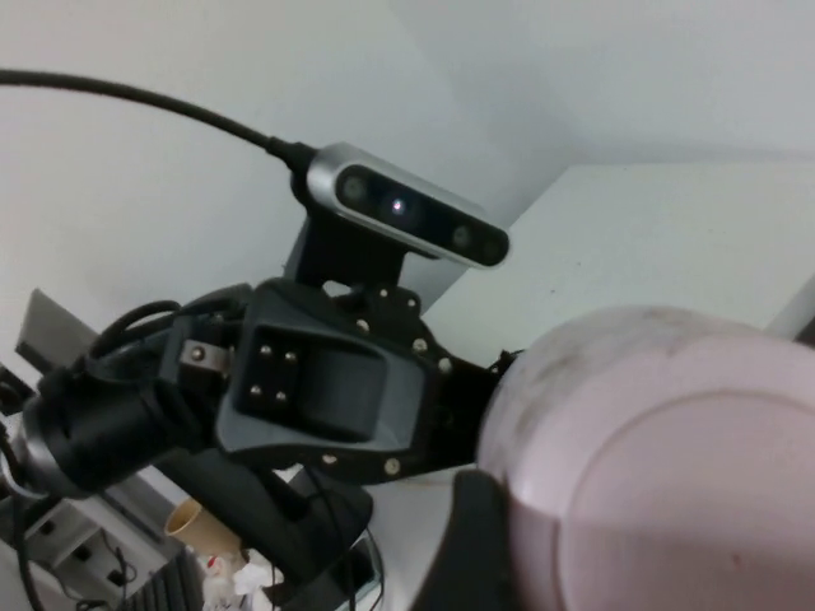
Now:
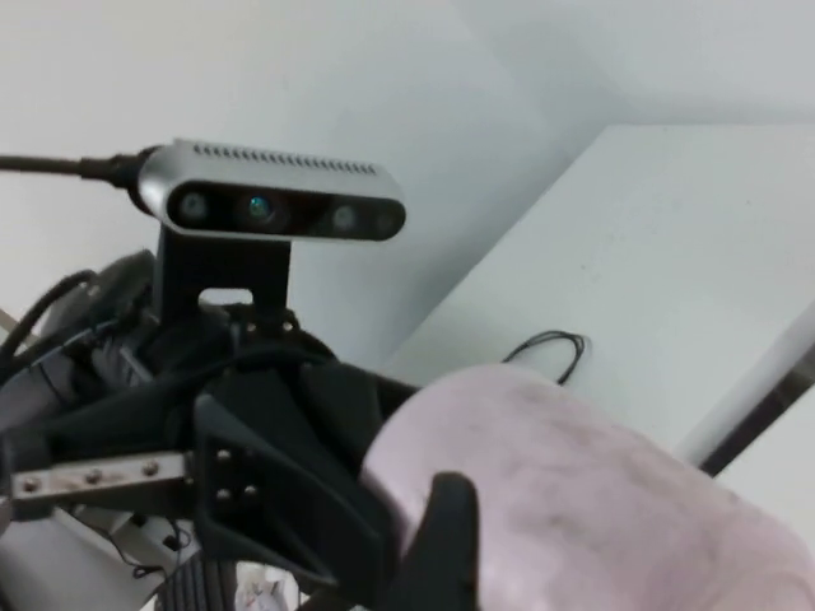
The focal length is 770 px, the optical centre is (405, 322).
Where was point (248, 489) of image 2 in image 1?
moved
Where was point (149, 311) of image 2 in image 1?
moved
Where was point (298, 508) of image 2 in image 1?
moved
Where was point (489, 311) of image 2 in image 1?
[462, 331]
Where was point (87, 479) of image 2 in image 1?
moved
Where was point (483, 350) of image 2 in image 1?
hidden
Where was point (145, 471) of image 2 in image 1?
moved
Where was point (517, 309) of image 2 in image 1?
[490, 329]
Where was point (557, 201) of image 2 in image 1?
[527, 229]
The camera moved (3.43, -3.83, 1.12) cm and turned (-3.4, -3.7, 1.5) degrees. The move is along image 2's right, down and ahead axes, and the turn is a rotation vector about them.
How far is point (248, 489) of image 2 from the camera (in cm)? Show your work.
Match in image 1: it moved, so can't triangulate
Estimated depth ~ 21.1 cm
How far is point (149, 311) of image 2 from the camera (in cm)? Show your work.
Match in image 1: it moved, so can't triangulate
Estimated depth ~ 29.5 cm
